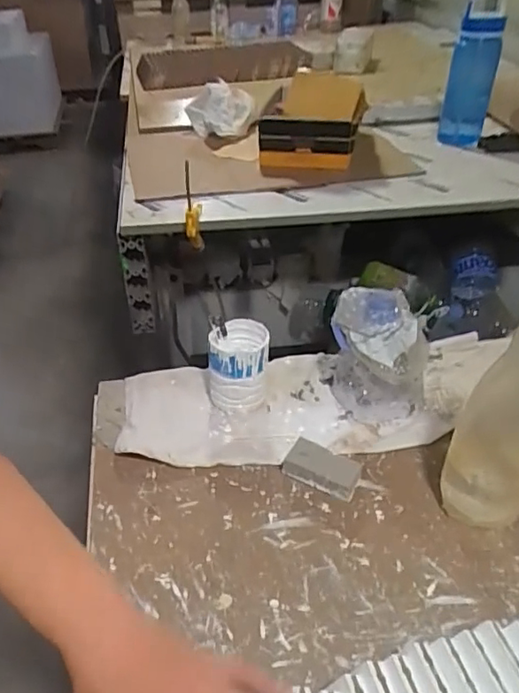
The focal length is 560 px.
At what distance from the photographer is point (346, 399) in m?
0.650

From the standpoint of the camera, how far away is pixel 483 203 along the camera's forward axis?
123.1cm

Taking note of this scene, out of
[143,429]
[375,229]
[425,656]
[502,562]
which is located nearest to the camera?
[425,656]

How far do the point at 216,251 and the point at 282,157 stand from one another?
35.8 centimetres

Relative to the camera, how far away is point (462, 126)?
4.940 feet

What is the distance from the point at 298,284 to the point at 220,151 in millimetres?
426

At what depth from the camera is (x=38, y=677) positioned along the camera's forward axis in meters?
1.230

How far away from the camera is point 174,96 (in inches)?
79.12

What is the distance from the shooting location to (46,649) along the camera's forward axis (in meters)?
1.261

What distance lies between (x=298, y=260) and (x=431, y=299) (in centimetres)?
39.0

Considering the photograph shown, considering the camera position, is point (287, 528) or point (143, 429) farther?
point (143, 429)

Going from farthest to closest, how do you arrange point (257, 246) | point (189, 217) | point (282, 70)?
point (282, 70)
point (257, 246)
point (189, 217)

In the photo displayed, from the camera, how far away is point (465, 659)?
1.218 feet

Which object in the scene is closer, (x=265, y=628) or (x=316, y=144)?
(x=265, y=628)

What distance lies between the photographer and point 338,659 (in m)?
0.400

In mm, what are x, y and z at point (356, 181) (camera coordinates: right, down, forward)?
(212, -360, 1308)

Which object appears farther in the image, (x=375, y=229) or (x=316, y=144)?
(x=375, y=229)

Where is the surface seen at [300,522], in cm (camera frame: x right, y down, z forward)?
(3.8, 16.4, 50.6)

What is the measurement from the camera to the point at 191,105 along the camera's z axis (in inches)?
68.34

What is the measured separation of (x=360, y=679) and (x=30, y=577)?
0.227 m

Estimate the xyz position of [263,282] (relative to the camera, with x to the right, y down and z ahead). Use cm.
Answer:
(0.8, -17.7, 163.0)

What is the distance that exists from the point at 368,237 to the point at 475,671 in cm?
126.5

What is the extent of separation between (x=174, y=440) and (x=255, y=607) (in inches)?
7.84
